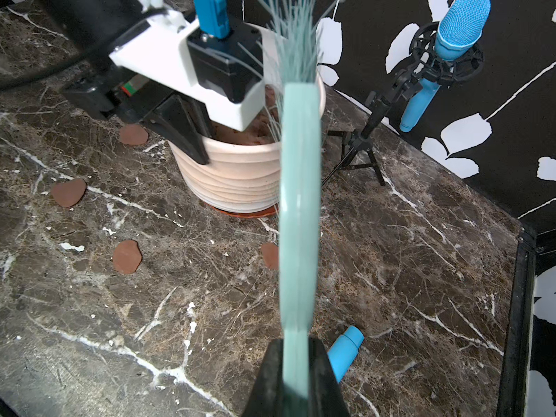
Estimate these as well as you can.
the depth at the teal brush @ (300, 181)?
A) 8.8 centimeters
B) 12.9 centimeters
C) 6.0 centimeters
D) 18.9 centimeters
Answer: C)
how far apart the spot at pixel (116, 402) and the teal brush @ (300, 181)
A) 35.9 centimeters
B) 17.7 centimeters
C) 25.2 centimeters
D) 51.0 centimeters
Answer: A)
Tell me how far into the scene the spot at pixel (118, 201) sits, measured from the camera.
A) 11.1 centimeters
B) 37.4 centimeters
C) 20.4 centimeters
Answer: B)
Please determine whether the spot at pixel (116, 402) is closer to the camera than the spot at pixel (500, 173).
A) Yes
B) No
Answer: A)
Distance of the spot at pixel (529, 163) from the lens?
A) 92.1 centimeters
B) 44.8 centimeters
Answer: B)
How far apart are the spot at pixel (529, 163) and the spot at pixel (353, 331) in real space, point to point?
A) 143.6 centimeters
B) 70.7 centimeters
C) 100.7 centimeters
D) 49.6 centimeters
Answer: D)
